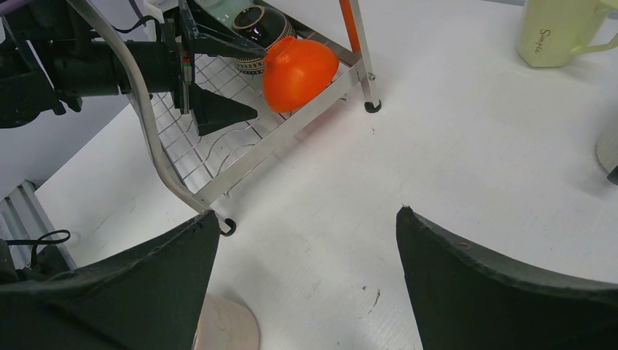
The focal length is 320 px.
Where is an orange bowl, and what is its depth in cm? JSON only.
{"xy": [301, 62], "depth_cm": 38.1}
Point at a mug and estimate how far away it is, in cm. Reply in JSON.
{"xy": [560, 22], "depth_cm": 33.3}
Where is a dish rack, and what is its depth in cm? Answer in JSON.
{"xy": [215, 158], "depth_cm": 49.3}
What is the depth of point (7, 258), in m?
0.390
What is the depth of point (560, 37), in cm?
34.7
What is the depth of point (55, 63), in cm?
28.7
